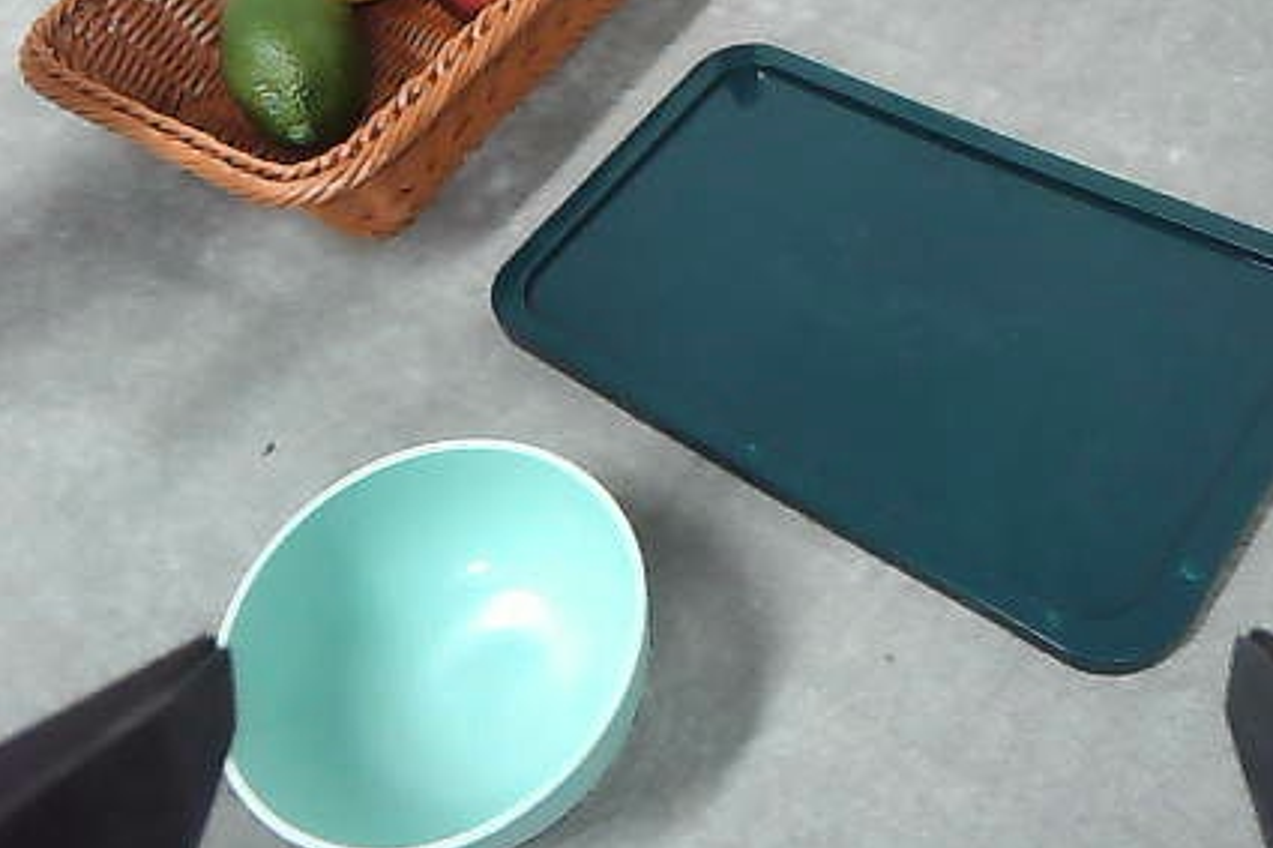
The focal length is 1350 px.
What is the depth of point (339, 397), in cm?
48.4
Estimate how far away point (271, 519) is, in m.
0.46
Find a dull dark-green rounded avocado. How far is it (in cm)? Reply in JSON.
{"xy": [292, 49], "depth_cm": 51.9}
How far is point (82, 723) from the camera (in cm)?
10.3
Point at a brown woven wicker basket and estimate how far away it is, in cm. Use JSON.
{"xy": [172, 49], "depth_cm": 57.5}
